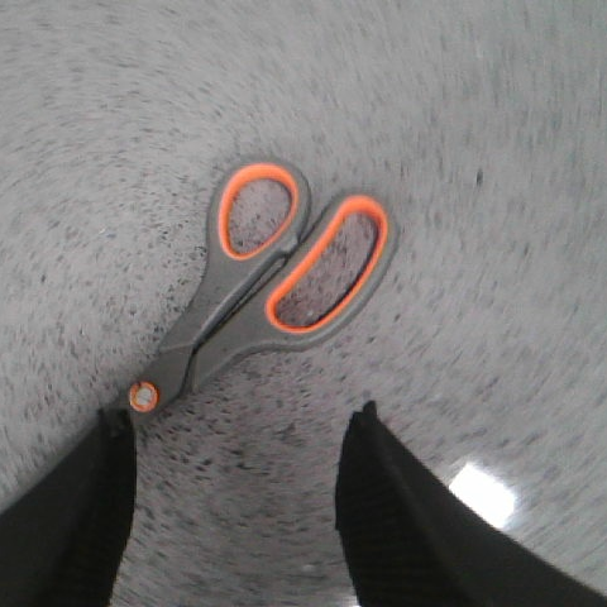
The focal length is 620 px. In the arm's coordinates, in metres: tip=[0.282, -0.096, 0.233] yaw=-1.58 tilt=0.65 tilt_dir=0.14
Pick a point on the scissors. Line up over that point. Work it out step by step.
Scissors: pixel (230, 321)
Where the gripper would land: (264, 459)
Offset right in the image ~ -0.013 m
Offset up in the image ~ 0.051 m
Image right, in the arm's axes = (cos(yaw), sin(yaw)) = (cos(-1.58), sin(-1.58)) = (-0.009, -1.000)
Image up, in the arm's axes = (-sin(yaw), cos(yaw)) = (1.000, -0.009)
Move = offset right * image right + offset up * image up = -0.013 * (-0.009, -1.000) + 0.051 * (1.000, -0.009) = (0.051, 0.013) m
Target = tip + move = (0.282, -0.096) + (0.051, 0.013) = (0.333, -0.083) m
Length of the move = sqrt(0.051**2 + 0.013**2) = 0.053 m
Lined up to begin with (within 0.02 m)? 0.053 >= 0.02, so no
